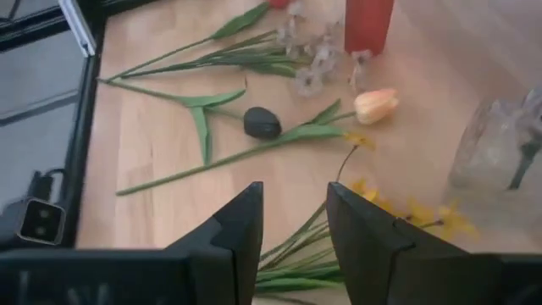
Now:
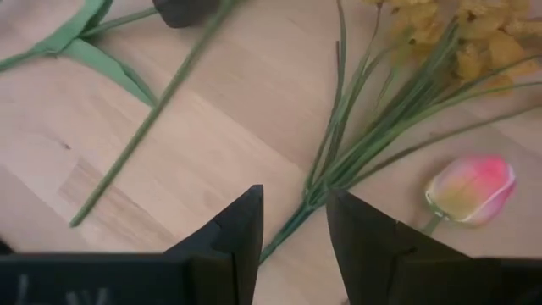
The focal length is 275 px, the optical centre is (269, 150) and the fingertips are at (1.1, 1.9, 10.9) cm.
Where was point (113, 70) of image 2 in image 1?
[202, 132]
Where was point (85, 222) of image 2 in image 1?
[123, 197]
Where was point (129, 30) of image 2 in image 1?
[226, 119]
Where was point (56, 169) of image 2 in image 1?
[137, 160]
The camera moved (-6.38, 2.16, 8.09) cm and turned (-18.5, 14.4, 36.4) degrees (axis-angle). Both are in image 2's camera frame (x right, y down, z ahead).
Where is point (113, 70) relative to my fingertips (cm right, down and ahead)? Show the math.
In image 1: (202, 132)
Lens distortion: small
With the camera's turn undone = (202, 132) rotated by (18.5, -14.4, -36.4) degrees = (94, 113)
Shift in y = 113 - 70 = 43 px
Pixels from centre = 113 - 150 = -37 px
Depth = (focal length * move down - pixels from centre * move ahead) / shift = (275 * 2.16 - (-37) * 8.09) / 43 = (594 - (-299.33)) / 43 = 893.33 / 43 = 20.8 cm
Right of the camera: about -12.0 cm
Down from the camera: about -6.1 cm
Offset = (right, down, depth) - fingertips = (-12.0, -6.1, 20.8) - (1.1, 1.9, 10.9) = (-13.1, -8.0, 9.9) cm
Is that point where the fingertips would close? no
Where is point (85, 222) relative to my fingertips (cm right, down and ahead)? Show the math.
In image 1: (123, 197)
Lens distortion: small, but the point shifts too little to triangulate reliably
Estimated depth: about 20.6 cm
Right of the camera: about -14.0 cm
Down from the camera: about 5.4 cm
Offset = (right, down, depth) - fingertips = (-14.0, 5.4, 20.6) - (1.1, 1.9, 10.9) = (-15.1, 3.5, 9.7) cm
Is that point where the fingertips would close? no
